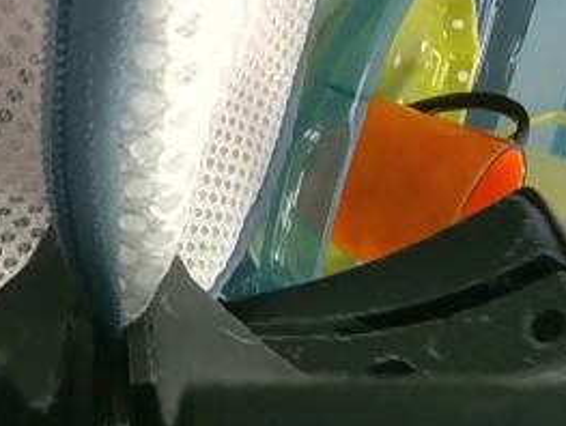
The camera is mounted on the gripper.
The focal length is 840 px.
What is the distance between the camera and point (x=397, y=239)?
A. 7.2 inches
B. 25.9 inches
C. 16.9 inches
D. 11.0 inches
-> C
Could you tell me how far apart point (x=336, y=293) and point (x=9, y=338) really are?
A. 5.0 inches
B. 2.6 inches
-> A
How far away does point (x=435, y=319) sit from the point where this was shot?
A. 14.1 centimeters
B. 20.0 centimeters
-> B
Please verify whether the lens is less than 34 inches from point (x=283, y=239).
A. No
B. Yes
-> B
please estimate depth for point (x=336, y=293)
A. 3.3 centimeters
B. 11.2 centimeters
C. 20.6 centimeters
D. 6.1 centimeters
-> C
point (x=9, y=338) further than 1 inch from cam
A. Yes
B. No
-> A
